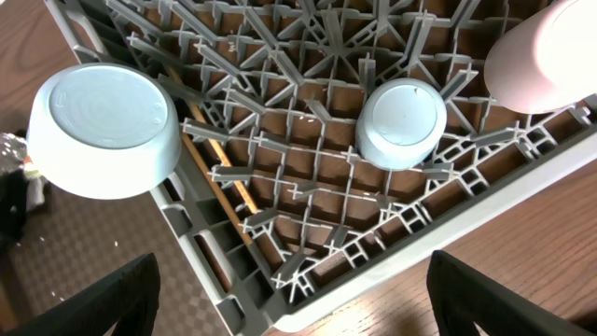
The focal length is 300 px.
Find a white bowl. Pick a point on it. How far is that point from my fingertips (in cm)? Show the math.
Where the fingertips would meet: pixel (294, 277), depth ≈ 9.5 cm
White bowl: pixel (104, 140), depth ≈ 22.4 cm
Forward = object depth - fingertip depth = 22.4 - 9.5 = 12.9 cm
Right of the fingertips ≈ -14.2 cm
Down from the fingertips ≈ -5.4 cm
Total distance = √(forward² + right² + down²) = √(12.9² + (-14.2)² + (-5.4)²) = 19.9 cm
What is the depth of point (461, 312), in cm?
8.1
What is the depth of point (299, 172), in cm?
33.8
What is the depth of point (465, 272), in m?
0.079
